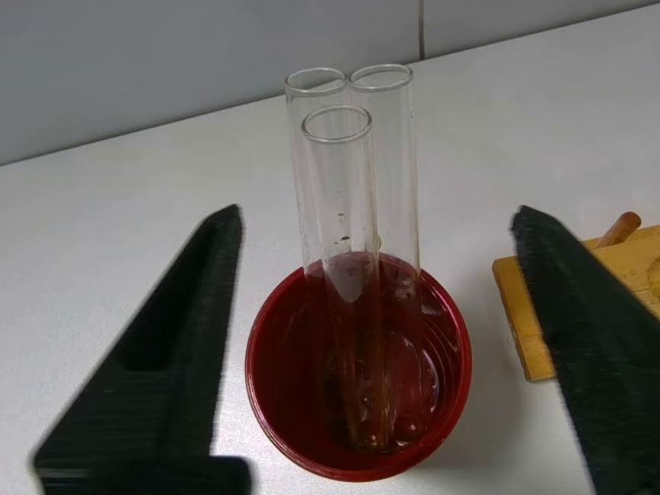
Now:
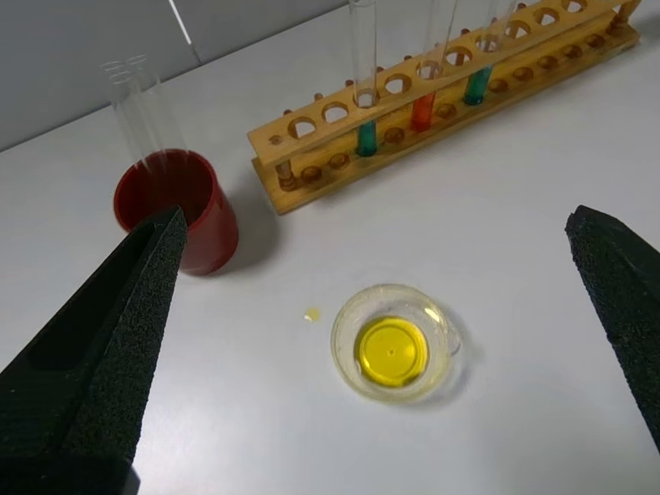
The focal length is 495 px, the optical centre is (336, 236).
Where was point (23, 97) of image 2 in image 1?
[149, 69]
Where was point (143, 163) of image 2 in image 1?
[323, 267]
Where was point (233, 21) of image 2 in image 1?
out of view
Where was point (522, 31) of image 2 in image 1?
out of view
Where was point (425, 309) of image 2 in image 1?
out of view
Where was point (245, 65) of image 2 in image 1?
[497, 73]
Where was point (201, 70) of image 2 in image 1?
[420, 68]
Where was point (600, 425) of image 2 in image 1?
out of view
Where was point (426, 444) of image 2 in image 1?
out of view
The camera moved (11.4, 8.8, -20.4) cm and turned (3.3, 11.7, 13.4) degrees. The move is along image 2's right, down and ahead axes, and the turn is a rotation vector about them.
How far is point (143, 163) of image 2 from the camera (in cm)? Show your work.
Match in image 1: (323, 267)
Lens distortion: small
Without the rotation = (323, 267) rotated by (-3.3, -11.7, -13.4) degrees = (232, 311)
Parallax in y = 311 - 163 = 148 px
Pixels from centre = 311 - 236 = 75 px
Depth = (focal length × move down - pixels from centre × move ahead) / parallax = (495 × 8.8 - 75 × (-20.4)) / 148 = (4356 - (-1530)) / 148 = 5886 / 148 = 39.8 cm
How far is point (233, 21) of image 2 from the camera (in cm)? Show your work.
Match in image 1: out of view, so can't triangulate
Depth by eye ≈ 52.8 cm
